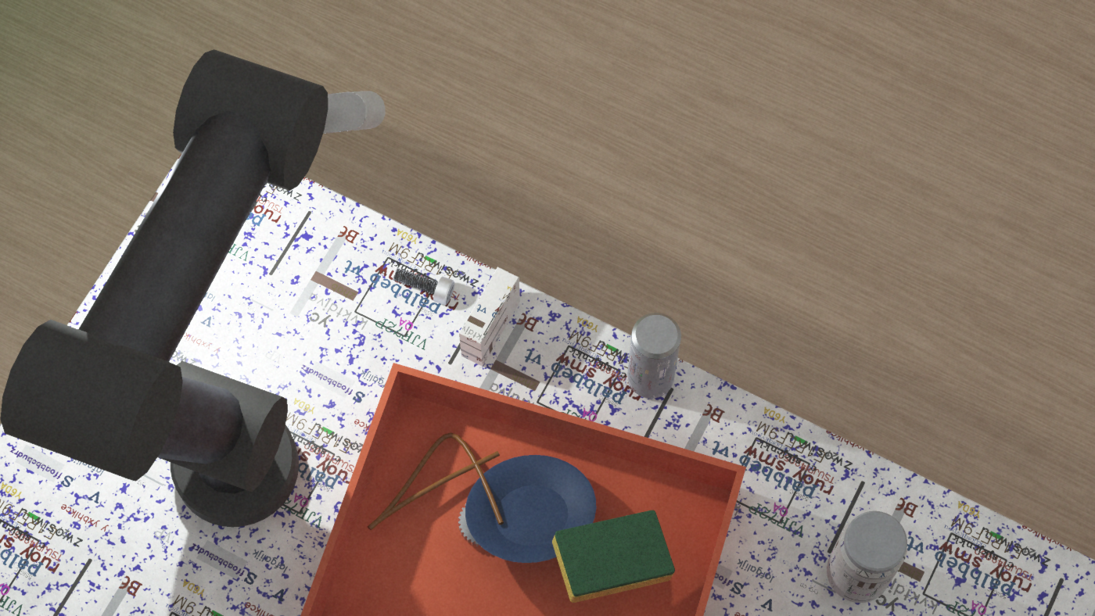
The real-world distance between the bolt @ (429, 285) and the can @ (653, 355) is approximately 1 foot.
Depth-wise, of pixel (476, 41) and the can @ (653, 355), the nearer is the can @ (653, 355).
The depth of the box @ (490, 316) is 7 feet.
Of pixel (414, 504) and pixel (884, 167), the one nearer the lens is pixel (414, 504).
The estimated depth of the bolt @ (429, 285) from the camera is 7 feet.
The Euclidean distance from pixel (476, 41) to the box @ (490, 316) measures 4 feet.
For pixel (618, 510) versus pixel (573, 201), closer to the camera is pixel (618, 510).
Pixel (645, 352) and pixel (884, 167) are 4 feet apart.
